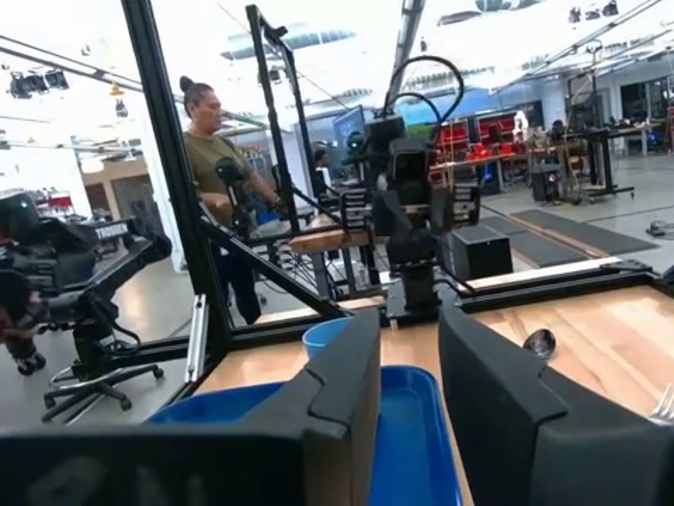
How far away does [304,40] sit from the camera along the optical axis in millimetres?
4729

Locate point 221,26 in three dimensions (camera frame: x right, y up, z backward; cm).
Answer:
(-112.6, 222.3, -453.7)

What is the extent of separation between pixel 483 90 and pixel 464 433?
5.756 meters

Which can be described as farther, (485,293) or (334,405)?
(485,293)

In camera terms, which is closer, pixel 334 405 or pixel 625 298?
pixel 334 405

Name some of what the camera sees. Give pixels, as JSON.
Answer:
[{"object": "person", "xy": [212, 155]}]

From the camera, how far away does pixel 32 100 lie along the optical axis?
4.860 metres

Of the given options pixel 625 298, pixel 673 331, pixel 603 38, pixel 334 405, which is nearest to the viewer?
pixel 334 405

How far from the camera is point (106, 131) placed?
5.148 metres

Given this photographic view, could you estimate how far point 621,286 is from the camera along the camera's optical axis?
695 millimetres

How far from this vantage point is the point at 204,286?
0.787 m

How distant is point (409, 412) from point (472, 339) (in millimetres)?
426

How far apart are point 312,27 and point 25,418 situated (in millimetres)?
4101

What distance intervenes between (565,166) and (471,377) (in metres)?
5.717

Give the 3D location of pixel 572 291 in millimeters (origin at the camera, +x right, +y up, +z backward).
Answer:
(382, -63, -708)

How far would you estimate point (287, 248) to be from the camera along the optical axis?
204.8cm

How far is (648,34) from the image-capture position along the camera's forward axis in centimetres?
489.2

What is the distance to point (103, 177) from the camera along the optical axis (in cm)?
518.4
